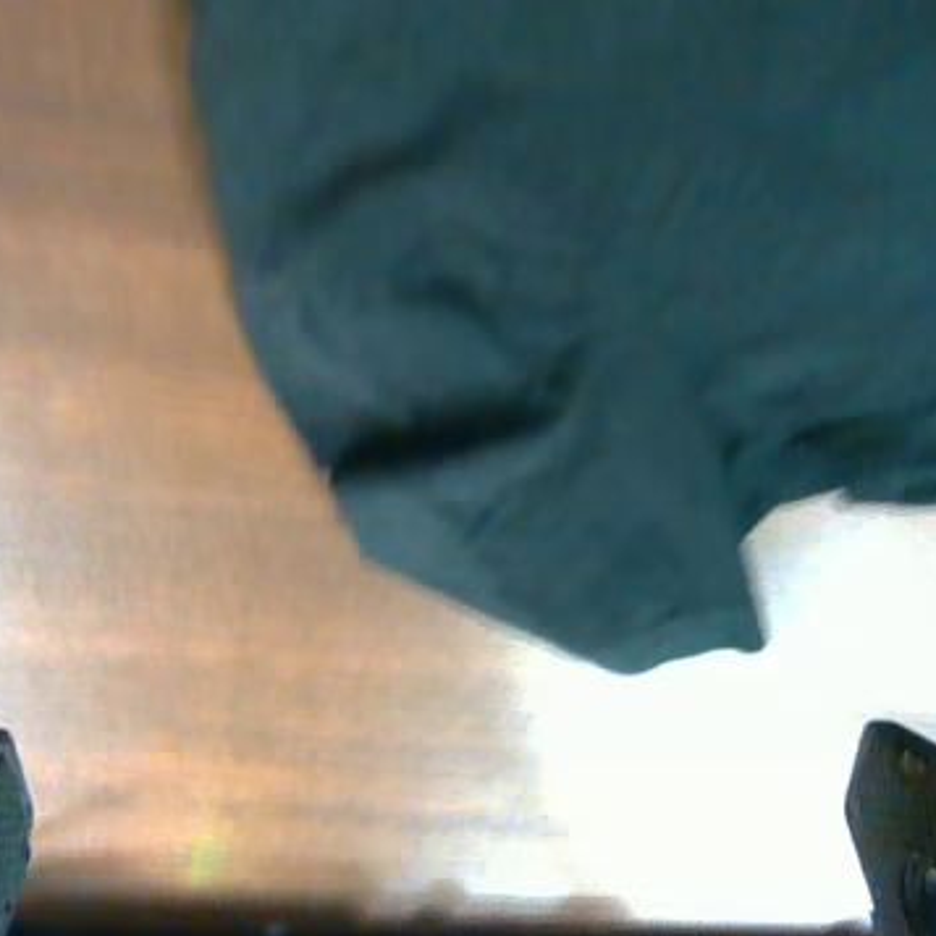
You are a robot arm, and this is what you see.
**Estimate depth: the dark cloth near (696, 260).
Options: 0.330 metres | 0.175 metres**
0.330 metres

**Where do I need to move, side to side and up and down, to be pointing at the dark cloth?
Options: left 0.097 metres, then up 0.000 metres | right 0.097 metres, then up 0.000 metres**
right 0.097 metres, then up 0.000 metres

